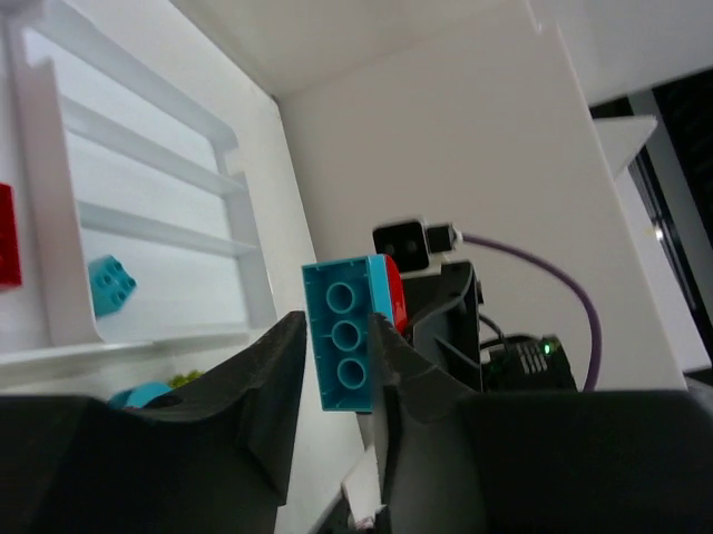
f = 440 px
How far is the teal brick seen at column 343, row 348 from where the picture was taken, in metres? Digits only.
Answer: 0.183
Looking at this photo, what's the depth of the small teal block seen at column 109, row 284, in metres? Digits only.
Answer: 0.306
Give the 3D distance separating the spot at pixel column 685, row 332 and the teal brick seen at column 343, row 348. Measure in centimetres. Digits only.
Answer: 207.9
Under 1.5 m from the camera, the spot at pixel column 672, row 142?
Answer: no
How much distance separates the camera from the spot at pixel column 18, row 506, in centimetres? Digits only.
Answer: 2.8
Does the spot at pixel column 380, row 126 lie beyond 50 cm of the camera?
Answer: yes
